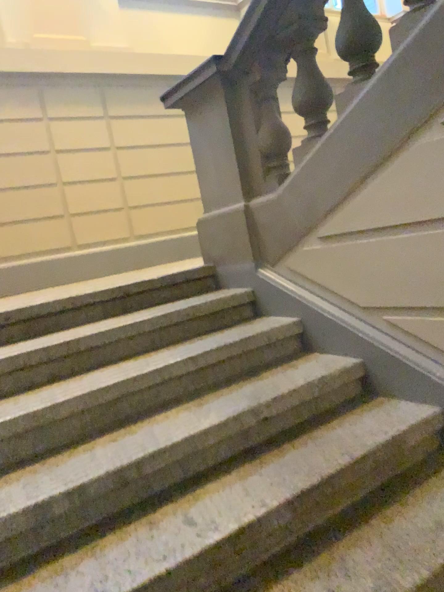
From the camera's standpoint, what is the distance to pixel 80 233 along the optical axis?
485 centimetres

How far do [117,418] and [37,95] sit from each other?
383cm

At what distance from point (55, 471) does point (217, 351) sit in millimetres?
803

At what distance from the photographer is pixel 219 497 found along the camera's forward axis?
4.69ft

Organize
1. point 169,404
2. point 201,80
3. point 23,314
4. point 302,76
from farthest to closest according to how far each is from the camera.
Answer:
1. point 201,80
2. point 23,314
3. point 302,76
4. point 169,404

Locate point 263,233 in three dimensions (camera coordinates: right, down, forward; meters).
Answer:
(0.21, -0.28, 2.46)

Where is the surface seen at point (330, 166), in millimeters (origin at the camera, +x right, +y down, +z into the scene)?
(446, -499, 2012)

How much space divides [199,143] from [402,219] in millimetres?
1366

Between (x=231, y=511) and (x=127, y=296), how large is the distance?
1.46 meters

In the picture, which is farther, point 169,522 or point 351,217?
point 351,217

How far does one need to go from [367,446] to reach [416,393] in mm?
379

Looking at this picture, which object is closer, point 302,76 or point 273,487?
point 273,487

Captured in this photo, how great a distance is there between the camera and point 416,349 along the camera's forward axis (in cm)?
184

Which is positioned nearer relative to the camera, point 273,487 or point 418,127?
point 273,487

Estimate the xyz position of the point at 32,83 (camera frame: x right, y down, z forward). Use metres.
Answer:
(-1.74, -1.90, 4.57)

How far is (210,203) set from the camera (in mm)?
2758

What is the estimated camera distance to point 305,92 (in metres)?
2.16

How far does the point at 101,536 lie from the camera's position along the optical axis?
136 cm

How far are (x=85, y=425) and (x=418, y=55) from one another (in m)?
1.66

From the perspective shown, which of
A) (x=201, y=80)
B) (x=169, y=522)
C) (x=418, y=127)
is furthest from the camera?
(x=201, y=80)

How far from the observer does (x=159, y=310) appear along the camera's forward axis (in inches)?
94.0

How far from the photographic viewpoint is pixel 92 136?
4859 mm

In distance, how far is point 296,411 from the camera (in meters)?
1.85
